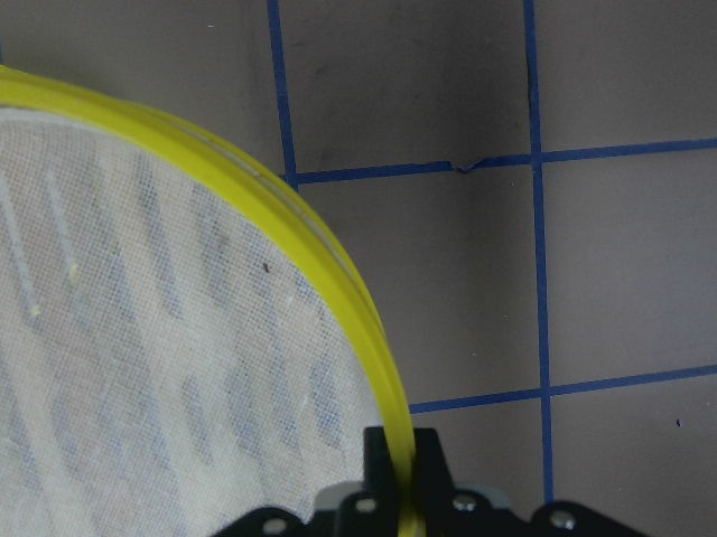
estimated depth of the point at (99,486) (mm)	179
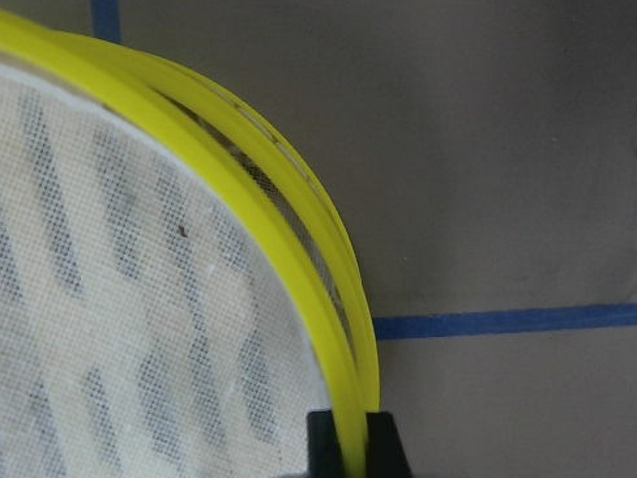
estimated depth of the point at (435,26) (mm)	229
